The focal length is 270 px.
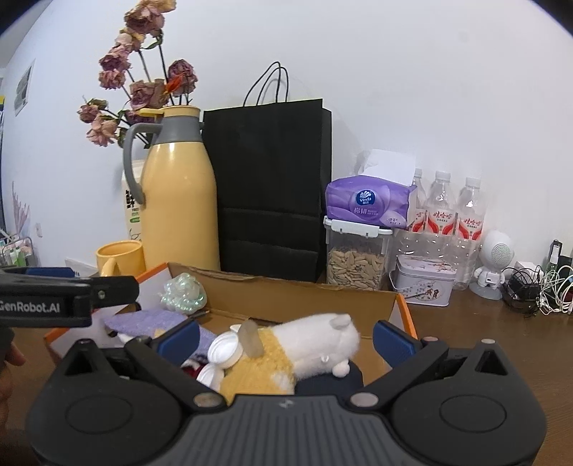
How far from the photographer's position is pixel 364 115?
0.462 m

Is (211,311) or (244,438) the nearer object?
(244,438)

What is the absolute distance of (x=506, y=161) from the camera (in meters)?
0.386

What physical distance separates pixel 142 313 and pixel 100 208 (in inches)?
29.69

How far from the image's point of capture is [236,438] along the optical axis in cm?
4.3

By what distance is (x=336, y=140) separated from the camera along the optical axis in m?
0.496

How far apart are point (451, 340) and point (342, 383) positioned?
21.1cm

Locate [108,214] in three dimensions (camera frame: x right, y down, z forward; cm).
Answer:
(-63.1, -15.5, 77.8)

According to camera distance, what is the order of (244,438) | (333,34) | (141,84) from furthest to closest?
(333,34) → (141,84) → (244,438)

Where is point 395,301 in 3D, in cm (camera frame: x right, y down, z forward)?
(12.8, 5.1, 29.5)

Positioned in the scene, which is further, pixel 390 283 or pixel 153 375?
pixel 390 283

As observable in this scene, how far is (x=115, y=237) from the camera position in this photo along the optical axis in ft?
2.599

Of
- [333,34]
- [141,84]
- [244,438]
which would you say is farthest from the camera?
[333,34]

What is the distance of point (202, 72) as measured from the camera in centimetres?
52.4

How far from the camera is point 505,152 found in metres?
0.382

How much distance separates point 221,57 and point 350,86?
324 mm

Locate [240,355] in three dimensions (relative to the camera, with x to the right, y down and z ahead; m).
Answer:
(-0.036, 0.073, 0.192)

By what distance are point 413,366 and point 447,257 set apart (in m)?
0.472

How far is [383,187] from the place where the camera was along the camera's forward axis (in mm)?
373

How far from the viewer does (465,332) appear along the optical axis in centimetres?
32.6

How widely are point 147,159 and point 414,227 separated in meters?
0.481

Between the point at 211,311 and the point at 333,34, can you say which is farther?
the point at 333,34

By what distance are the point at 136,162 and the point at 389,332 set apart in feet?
1.936
